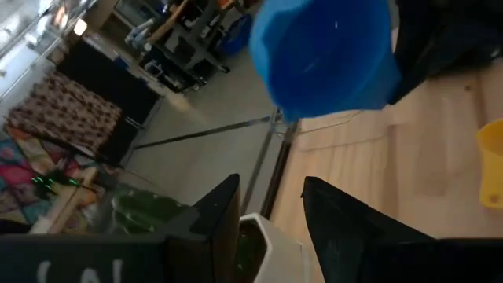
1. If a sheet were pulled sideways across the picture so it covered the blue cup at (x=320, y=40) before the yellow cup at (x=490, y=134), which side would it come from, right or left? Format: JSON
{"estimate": "left"}
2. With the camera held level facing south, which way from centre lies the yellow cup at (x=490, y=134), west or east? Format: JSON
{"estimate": "west"}
